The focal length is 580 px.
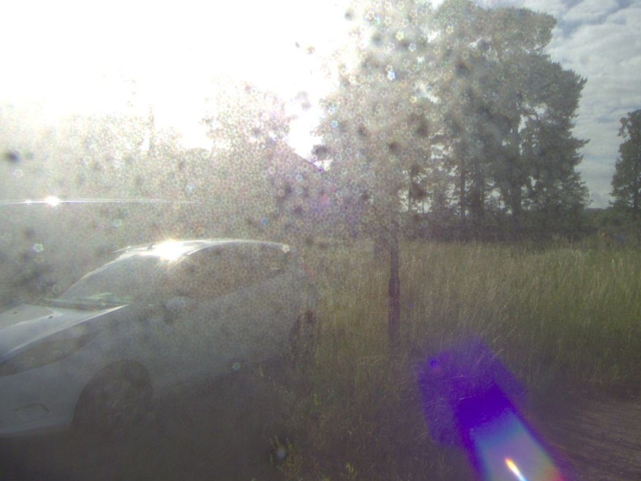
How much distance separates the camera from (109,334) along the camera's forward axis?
15.2 ft

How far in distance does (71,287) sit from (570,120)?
45156 millimetres

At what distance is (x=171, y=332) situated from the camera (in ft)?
16.5

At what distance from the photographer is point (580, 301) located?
21.6 feet

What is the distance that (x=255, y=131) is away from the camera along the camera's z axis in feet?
217

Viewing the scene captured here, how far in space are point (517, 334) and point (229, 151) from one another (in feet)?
217

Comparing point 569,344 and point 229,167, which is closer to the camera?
point 569,344

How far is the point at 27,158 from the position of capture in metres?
41.8

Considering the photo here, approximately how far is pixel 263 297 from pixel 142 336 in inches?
59.2

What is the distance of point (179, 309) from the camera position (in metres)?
5.03

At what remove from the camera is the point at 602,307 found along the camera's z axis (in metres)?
6.81

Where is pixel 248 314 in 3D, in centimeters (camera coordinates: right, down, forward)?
(-71, 70, 583)

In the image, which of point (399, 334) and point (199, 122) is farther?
point (199, 122)

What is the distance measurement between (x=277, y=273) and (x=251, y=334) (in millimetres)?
831

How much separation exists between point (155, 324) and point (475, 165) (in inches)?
2013

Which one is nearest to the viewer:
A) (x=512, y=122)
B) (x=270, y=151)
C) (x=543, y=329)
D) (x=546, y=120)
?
(x=543, y=329)

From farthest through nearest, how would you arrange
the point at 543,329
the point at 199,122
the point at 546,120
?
the point at 199,122
the point at 546,120
the point at 543,329

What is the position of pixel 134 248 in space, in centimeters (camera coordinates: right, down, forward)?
(-185, 8, 600)

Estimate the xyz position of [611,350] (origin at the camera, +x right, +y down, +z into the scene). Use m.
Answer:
(3.05, 1.11, 5.86)

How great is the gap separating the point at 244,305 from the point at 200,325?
0.57 metres

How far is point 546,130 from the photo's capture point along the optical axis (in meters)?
44.7

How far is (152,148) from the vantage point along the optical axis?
37301 millimetres

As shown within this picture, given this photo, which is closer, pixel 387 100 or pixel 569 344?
pixel 387 100
